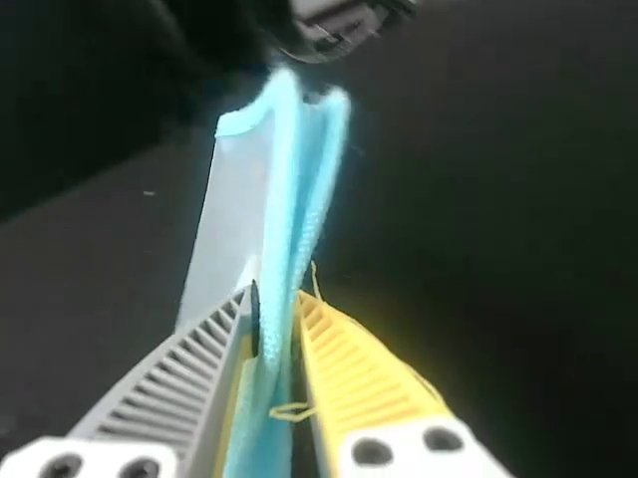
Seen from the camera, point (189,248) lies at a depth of thirty-five centimetres.
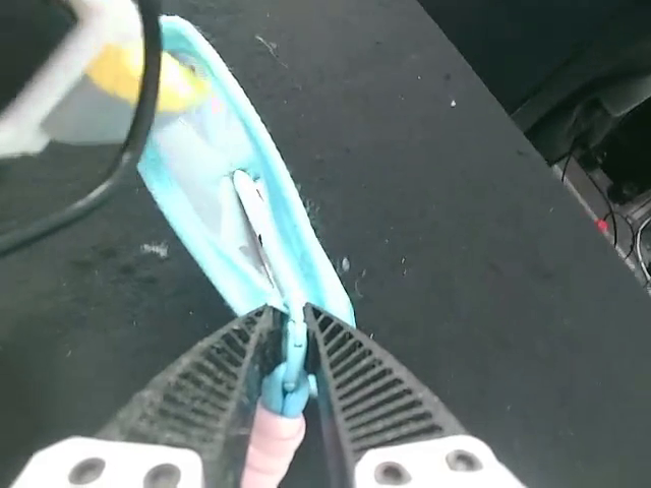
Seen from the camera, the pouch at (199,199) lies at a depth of fifteen centimetres.
